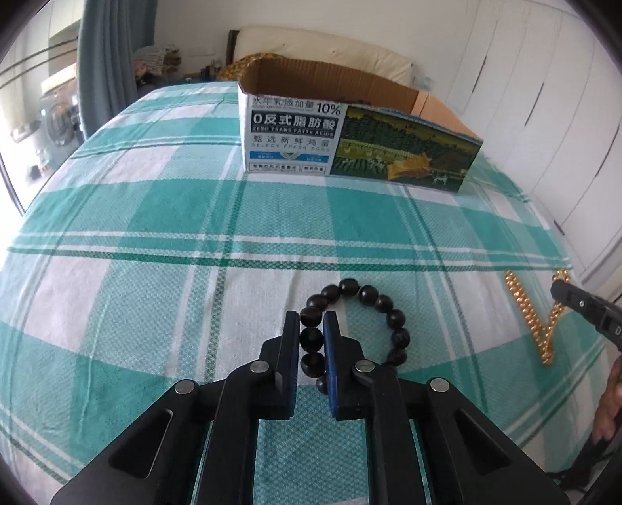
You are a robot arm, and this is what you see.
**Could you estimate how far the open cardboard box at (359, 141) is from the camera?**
21.5 cm.

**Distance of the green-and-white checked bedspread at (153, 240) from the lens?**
15.5 cm.

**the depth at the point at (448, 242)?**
21.5 cm.

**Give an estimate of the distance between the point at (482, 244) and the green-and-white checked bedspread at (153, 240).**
32.0 cm.

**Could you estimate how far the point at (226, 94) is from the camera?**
40.6 cm.

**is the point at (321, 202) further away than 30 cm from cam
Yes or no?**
No.

